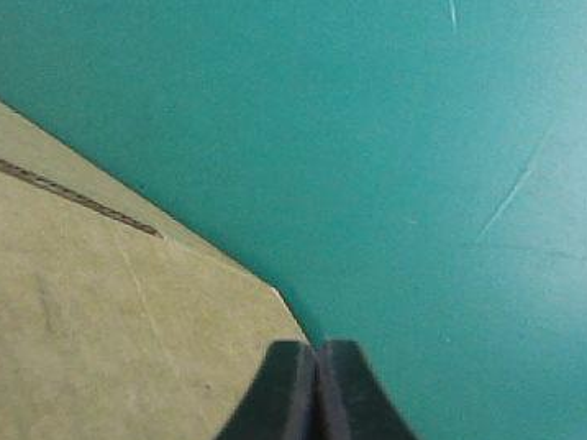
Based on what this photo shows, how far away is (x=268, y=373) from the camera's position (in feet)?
0.348

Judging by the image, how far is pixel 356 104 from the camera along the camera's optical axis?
25.7 cm

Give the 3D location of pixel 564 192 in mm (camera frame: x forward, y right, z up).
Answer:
(222, 75, 7)

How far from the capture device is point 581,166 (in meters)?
0.220

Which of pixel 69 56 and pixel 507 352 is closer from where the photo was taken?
pixel 507 352

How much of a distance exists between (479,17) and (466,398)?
0.111m

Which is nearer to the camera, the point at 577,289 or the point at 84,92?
the point at 577,289

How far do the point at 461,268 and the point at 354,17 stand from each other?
0.291 feet

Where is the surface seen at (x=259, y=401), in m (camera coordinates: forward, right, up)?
(0.099, -0.004, -0.022)

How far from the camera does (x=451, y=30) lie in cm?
24.4

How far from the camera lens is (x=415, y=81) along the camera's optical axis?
24.8cm

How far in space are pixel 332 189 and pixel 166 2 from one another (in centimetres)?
9.6

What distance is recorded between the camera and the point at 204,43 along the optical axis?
284 millimetres

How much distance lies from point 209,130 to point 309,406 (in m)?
0.190

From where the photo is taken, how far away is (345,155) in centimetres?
25.7

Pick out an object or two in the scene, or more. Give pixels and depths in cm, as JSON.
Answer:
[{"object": "bare teal-green cover", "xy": [568, 76], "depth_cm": 22.5}]

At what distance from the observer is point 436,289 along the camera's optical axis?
0.239m
